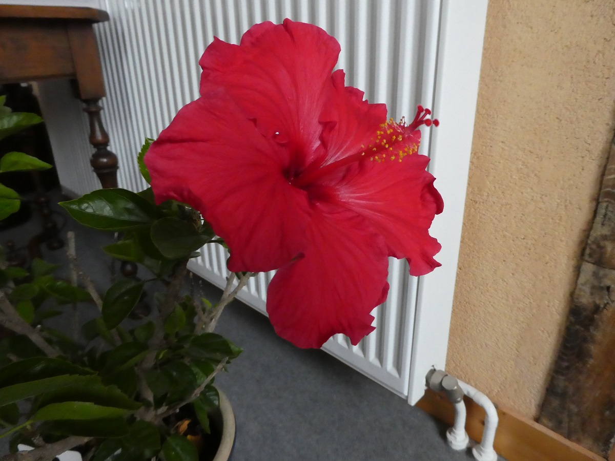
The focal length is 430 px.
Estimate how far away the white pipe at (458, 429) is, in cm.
65.2
